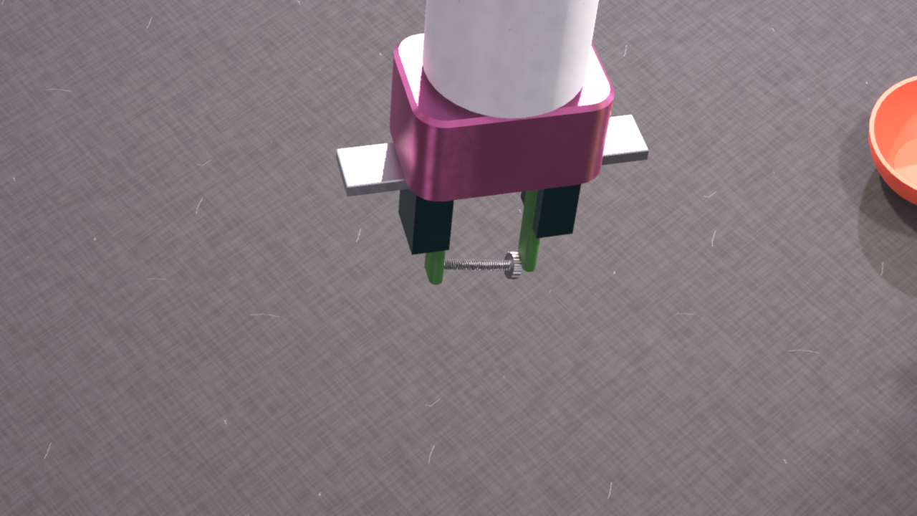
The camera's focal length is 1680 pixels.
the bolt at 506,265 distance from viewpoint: 73.3 centimetres
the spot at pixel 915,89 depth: 118.8 centimetres
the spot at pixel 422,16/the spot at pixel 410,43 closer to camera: the spot at pixel 410,43
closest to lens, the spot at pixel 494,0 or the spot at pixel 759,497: the spot at pixel 494,0
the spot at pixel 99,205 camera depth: 118.1 centimetres
